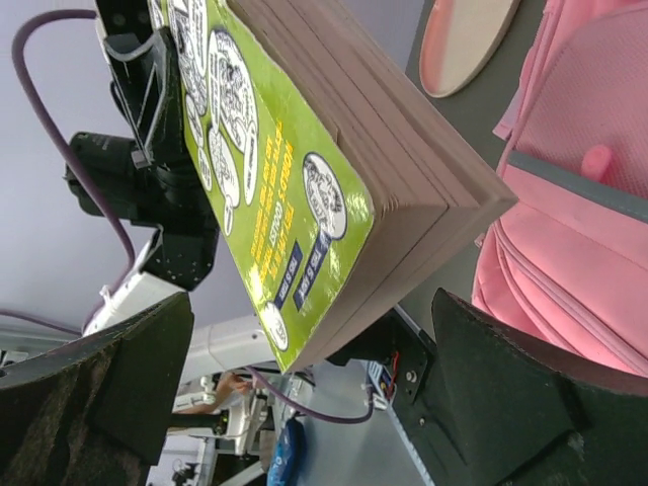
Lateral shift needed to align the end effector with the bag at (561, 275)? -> Maybe 133 mm right.
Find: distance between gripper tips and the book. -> About 69 mm straight-line.
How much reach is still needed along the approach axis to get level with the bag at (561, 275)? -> About 44 mm, forward only.
